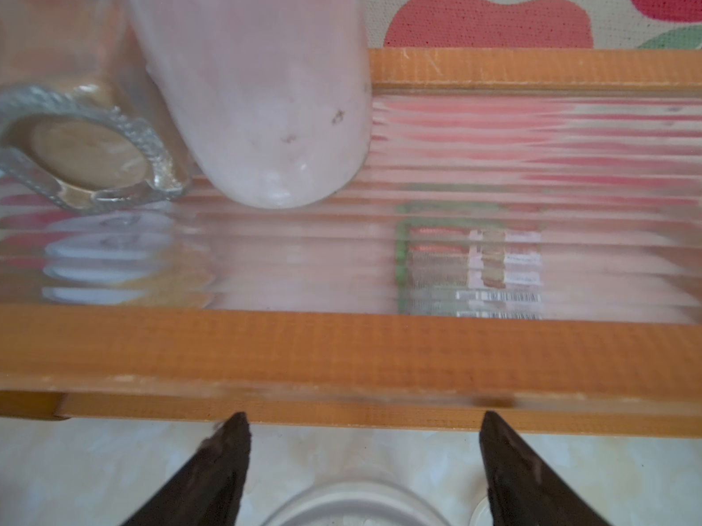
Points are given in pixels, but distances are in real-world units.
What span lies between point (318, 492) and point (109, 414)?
0.468 ft

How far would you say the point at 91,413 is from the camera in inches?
8.00

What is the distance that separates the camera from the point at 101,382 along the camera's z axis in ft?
0.246

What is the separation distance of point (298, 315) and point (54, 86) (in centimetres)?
7.8

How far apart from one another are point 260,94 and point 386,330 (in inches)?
2.53

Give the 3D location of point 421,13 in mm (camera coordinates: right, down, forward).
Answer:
(63, -209, 259)

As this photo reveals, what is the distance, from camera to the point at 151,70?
8.1 centimetres

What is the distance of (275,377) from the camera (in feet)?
0.236

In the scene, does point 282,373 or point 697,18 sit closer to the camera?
point 282,373

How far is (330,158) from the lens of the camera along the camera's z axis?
0.303ft

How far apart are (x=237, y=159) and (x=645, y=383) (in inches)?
4.67

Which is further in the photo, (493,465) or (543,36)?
(543,36)

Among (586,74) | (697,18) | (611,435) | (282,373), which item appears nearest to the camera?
(282,373)

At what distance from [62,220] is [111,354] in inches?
2.36

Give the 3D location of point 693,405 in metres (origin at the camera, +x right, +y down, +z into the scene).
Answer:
(0.079, 0.031, 0.065)

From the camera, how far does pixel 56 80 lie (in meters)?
0.074

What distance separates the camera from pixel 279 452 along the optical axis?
20.5cm

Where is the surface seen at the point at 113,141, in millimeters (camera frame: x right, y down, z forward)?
(-68, -33, 89)

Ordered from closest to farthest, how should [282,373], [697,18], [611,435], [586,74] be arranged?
[282,373] → [586,74] → [611,435] → [697,18]

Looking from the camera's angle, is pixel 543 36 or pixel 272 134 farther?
pixel 543 36

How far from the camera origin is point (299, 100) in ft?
0.254

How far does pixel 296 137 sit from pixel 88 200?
0.077 meters

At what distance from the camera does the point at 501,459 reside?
0.081m
